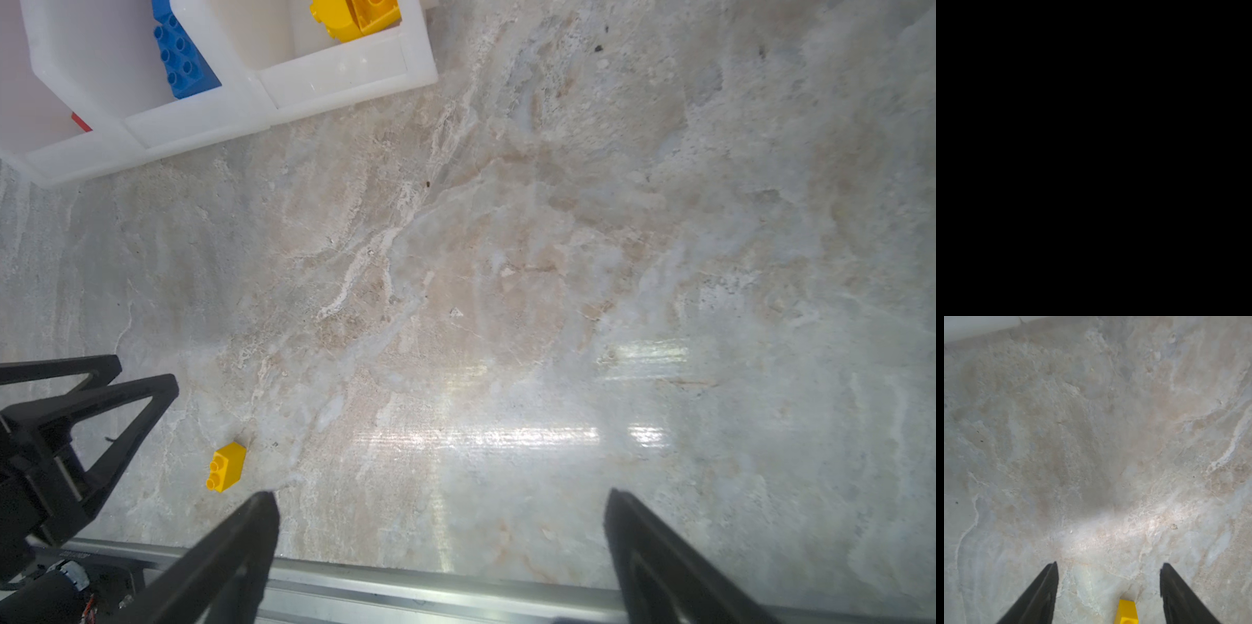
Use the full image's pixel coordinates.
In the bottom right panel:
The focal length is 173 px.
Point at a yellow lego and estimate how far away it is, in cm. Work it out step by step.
Position in the image: (1126, 612)
Edge pixels: (1116, 611), (1136, 611)
Span in pixels = 1136 − 1116 = 20 px
Physical span ≈ 1.9 cm
Depth = focal length × physical span / span in pixels = 173 × 1.9 / 20 = 16.4 cm
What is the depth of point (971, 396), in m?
0.14
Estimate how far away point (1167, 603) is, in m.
0.08
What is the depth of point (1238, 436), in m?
0.15
